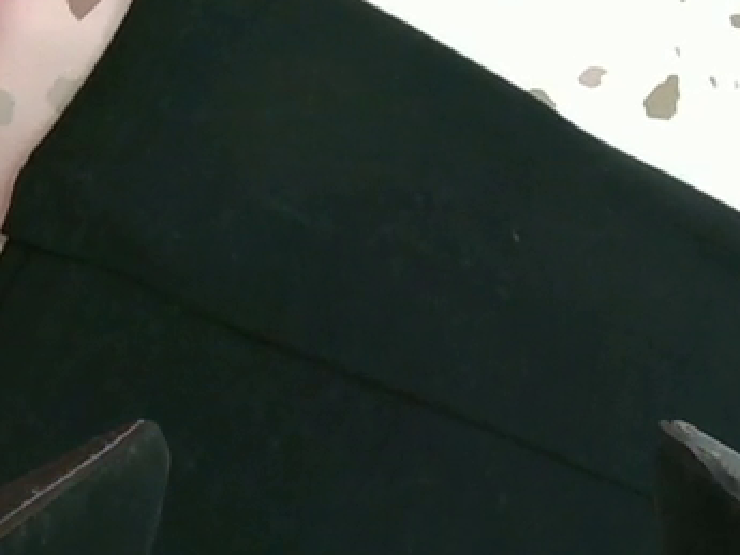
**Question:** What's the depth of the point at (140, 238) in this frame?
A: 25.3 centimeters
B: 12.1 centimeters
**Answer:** A: 25.3 centimeters

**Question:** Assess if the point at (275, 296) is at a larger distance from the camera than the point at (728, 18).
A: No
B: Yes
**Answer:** A: No

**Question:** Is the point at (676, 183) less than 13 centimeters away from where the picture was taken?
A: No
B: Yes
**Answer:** A: No

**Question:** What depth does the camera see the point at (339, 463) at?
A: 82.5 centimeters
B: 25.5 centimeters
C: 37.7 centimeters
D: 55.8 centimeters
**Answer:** B: 25.5 centimeters

